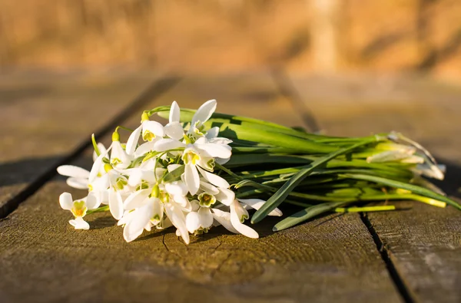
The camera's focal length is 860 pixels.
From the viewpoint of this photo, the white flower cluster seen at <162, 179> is 14 inches away.
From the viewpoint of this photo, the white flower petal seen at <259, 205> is 14 inches away.
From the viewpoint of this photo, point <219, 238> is 14 inches away.
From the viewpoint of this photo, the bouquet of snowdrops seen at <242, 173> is 15 inches away.
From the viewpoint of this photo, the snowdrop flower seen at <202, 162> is 14 inches away.
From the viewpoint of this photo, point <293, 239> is 14 inches away.
